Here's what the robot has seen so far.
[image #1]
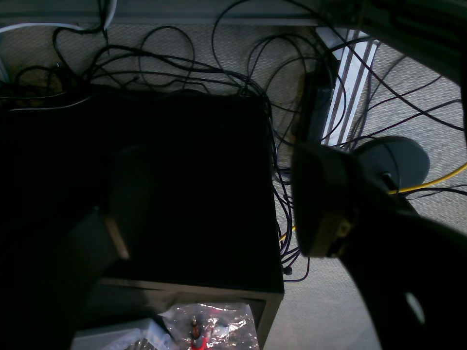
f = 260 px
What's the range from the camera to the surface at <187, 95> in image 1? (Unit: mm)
approximately 618 millimeters
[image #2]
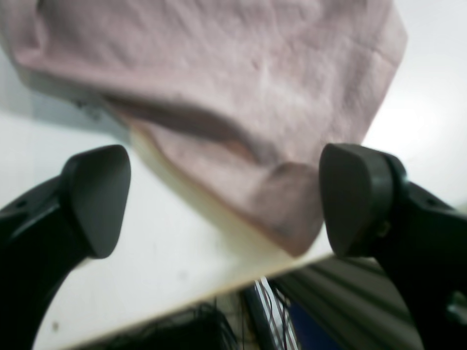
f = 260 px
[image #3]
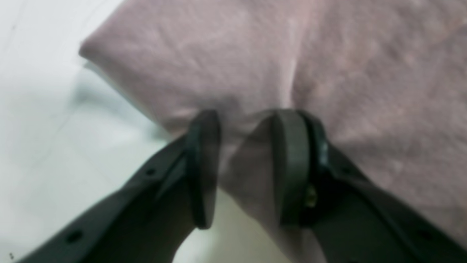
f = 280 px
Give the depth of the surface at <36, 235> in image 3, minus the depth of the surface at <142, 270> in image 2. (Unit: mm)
35 millimeters
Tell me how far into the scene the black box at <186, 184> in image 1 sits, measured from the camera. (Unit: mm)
approximately 364 millimeters
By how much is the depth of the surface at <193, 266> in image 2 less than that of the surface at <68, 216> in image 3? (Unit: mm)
29 millimeters
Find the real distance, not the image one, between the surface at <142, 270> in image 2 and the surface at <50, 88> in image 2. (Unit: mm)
approximately 93 millimeters
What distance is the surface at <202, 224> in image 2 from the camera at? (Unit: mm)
approximately 119 millimeters
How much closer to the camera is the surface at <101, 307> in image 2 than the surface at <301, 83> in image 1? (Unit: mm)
476 millimeters
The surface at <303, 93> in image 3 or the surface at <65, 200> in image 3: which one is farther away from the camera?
the surface at <65, 200> in image 3
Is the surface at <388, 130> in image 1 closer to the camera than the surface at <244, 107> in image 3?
nope
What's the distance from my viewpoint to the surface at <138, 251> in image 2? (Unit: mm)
approximately 114 millimeters
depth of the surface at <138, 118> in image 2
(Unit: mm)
approximately 119 millimeters
